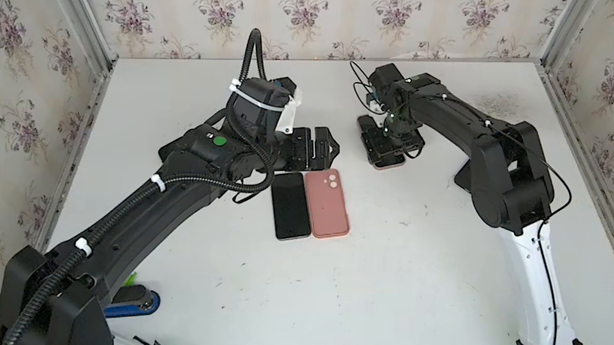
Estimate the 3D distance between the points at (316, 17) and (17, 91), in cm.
68.0
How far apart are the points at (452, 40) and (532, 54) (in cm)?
23.4
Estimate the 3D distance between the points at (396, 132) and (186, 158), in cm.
46.7
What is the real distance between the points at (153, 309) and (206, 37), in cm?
66.9
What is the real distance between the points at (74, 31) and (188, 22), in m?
0.265
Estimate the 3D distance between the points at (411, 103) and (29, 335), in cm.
59.4
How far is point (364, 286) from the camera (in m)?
0.867
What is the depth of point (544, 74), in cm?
126.7
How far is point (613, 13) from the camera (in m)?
1.055
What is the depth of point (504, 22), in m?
1.219
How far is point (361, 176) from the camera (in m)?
1.014
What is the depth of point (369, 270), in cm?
88.8
